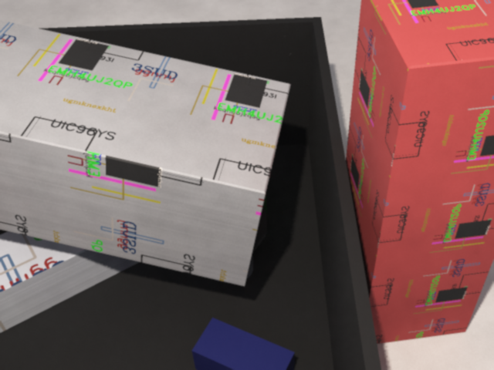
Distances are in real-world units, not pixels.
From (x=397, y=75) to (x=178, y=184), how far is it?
12.3cm

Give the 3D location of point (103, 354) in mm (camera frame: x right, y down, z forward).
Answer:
(-92, 108, 398)

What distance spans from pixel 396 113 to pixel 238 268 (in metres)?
0.137

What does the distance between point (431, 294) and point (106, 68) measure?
0.233m

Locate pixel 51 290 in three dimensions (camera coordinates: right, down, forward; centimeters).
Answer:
(-13.0, 7.0, 41.5)

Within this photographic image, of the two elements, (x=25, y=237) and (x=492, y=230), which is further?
(x=25, y=237)

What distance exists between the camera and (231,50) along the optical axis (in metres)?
0.463

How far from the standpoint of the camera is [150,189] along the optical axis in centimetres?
32.6

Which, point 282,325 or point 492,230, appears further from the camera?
point 282,325

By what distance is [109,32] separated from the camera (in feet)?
1.482

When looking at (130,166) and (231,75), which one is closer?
(130,166)

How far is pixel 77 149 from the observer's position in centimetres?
31.7

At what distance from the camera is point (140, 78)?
36.8 cm

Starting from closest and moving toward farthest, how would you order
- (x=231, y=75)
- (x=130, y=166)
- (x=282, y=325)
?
(x=130, y=166)
(x=231, y=75)
(x=282, y=325)

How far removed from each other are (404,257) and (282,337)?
0.108 meters

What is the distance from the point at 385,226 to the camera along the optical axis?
31.4 centimetres

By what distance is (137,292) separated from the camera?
0.430m

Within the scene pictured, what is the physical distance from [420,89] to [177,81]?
163 mm

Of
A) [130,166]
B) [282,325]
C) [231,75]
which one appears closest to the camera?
[130,166]

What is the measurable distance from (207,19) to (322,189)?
1.102 feet

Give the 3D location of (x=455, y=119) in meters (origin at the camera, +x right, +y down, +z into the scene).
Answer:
(0.089, -0.028, 0.268)

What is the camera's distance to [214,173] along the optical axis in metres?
0.318

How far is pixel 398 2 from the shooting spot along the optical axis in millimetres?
280
